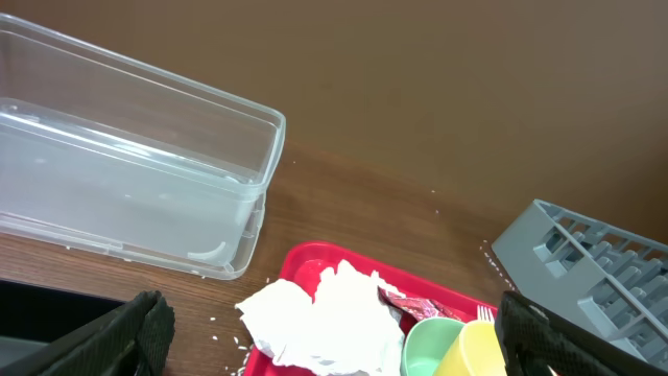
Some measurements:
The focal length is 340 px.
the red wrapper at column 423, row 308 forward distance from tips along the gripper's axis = 18 cm
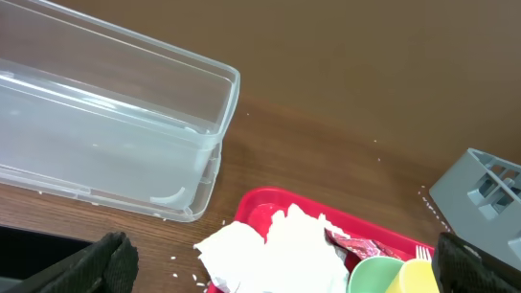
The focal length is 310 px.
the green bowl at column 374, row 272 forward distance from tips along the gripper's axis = 14 cm
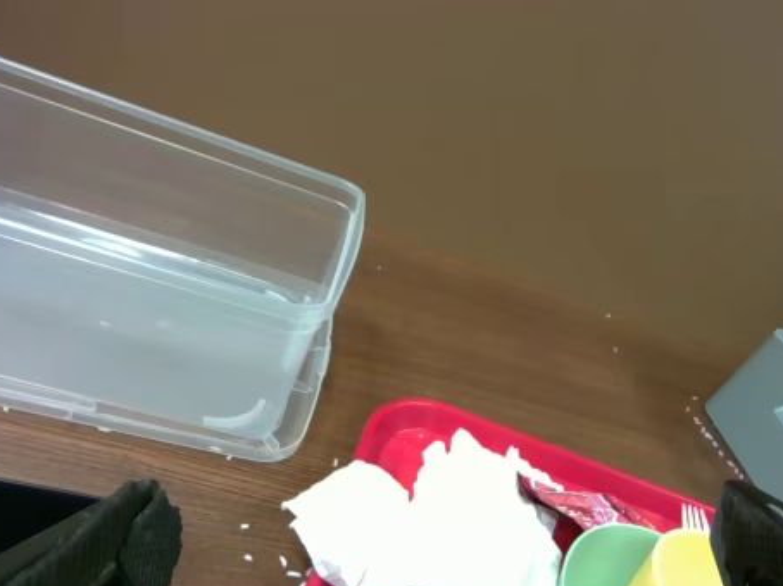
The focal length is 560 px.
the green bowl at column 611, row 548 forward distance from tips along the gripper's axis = 14 cm
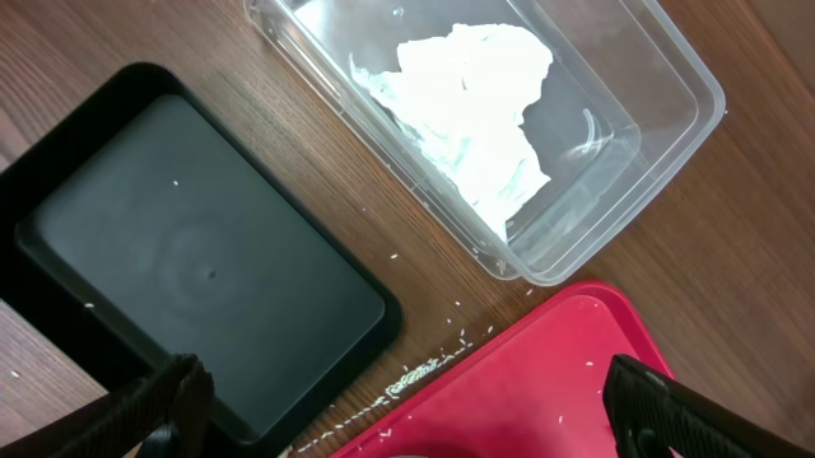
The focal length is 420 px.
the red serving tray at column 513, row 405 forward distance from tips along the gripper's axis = 19 cm
